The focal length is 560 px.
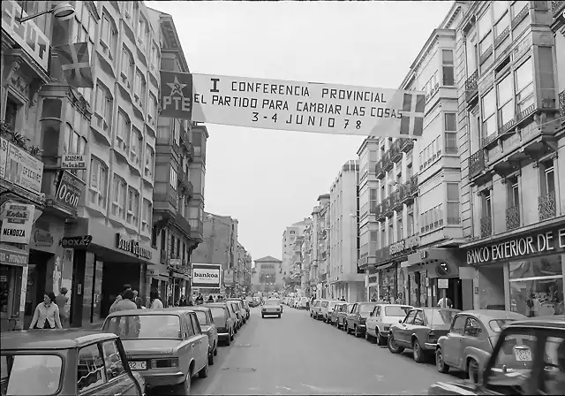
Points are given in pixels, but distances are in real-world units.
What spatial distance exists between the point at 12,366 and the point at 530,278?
19.8 meters

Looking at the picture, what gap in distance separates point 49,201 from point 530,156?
54.9ft

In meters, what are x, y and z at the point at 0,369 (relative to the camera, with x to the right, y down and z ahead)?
(-2.62, 1.59, 5.22)

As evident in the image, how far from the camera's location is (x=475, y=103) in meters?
26.4

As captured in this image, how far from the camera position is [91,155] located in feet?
74.8

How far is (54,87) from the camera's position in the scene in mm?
18891

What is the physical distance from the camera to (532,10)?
20172 millimetres

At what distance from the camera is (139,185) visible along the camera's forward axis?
31.1 m

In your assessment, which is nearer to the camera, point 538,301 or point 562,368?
point 562,368

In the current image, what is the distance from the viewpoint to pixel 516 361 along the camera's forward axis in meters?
5.27

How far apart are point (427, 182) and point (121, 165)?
54.8 ft

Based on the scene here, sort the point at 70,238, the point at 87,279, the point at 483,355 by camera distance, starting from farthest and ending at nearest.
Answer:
the point at 87,279 → the point at 70,238 → the point at 483,355

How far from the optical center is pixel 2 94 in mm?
15258

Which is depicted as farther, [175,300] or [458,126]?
[175,300]

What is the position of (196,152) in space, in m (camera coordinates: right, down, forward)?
(-7.98, -4.21, 52.09)

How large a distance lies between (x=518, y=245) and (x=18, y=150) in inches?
679

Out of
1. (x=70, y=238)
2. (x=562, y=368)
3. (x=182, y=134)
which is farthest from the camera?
(x=182, y=134)

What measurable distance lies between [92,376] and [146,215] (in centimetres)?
2868

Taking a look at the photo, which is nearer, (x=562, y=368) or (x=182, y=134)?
(x=562, y=368)

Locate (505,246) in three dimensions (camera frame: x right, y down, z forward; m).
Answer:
(8.83, 1.90, 22.25)

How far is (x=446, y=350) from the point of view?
12883 mm

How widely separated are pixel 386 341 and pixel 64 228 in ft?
41.2

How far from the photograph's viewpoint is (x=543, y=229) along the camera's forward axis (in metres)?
19.0
